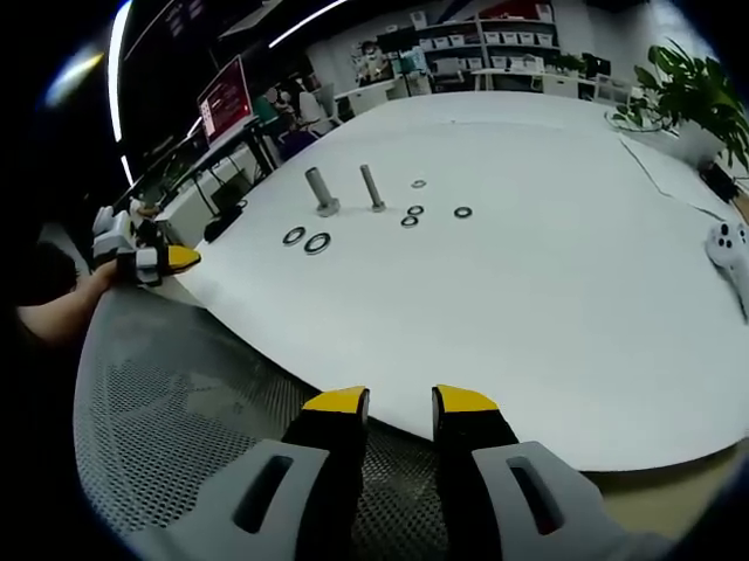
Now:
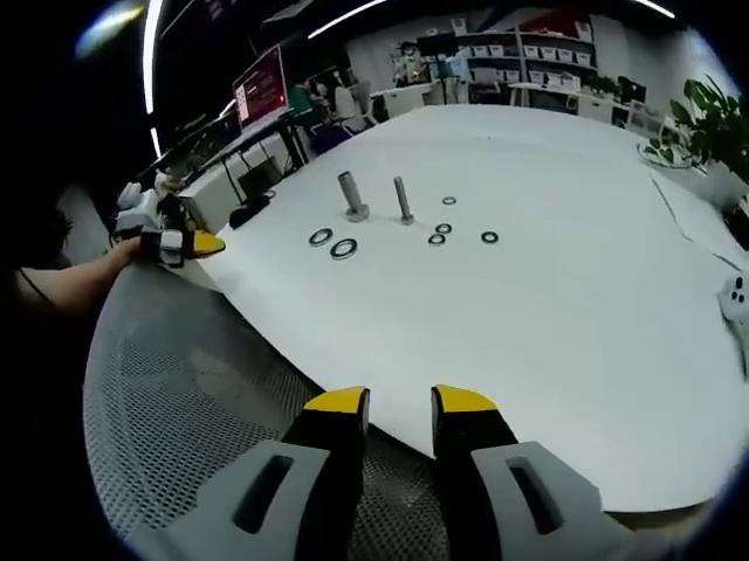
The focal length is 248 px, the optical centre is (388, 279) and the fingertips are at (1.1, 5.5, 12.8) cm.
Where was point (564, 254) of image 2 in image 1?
[541, 221]
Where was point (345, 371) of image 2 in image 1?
[335, 369]
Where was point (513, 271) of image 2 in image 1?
[490, 243]
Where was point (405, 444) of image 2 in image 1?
[407, 434]
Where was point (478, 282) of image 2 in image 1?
[455, 258]
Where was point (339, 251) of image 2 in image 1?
[313, 247]
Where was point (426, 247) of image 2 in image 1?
[399, 230]
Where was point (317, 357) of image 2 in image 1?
[304, 357]
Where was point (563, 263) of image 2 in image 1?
[541, 230]
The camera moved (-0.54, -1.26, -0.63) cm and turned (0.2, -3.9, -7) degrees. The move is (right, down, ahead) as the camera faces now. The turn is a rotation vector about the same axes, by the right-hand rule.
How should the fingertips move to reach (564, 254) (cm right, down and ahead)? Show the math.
Same point in image 1: (541, 221)
Lens distortion: too large to triangulate
Depth by eye ~ 20.5 cm
Right of the camera ~ 17.9 cm
Down from the camera ~ -2.6 cm
From the fingertips = (right, down, depth) - fingertips = (17.9, -2.6, 20.5) - (1.1, 5.5, 12.8) = (16.8, -8.1, 7.7) cm
Between the fingers? no
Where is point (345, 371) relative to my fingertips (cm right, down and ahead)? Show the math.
Same point in image 1: (335, 369)
Lens distortion: small
With the camera's turn undone = (335, 369) rotated by (-0.2, 3.9, 7) degrees = (342, 363)
Parallax in y = 363 - 371 = -8 px, too small to triangulate
Depth by eye ~ 18.4 cm
Right of the camera ~ -3.4 cm
Down from the camera ~ 7.2 cm
From the fingertips = (right, down, depth) - fingertips = (-3.4, 7.2, 18.4) - (1.1, 5.5, 12.8) = (-4.5, 1.7, 5.6) cm
Between the fingers? no
